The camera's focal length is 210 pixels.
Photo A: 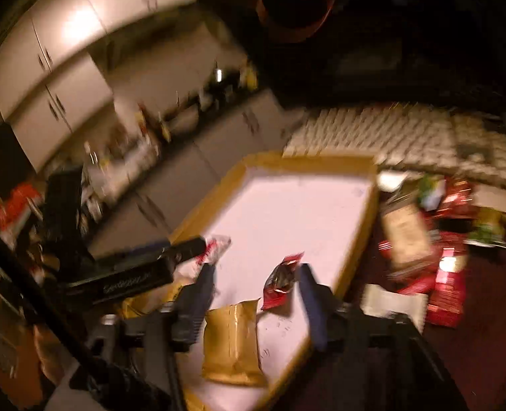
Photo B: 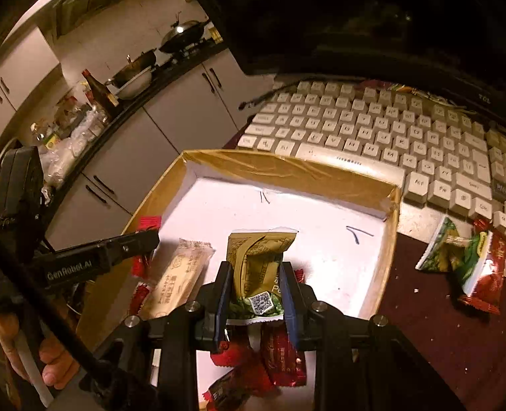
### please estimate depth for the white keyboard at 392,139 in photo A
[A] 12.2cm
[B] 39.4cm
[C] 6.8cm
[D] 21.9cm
[D] 21.9cm

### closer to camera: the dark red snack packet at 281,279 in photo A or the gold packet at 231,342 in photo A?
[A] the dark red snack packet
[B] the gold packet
[B] the gold packet

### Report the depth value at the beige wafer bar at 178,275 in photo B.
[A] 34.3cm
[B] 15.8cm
[B] 15.8cm

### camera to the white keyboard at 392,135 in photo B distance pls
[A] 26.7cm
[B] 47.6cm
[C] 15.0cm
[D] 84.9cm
[C] 15.0cm

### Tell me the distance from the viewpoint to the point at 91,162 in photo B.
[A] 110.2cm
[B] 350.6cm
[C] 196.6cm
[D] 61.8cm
[D] 61.8cm

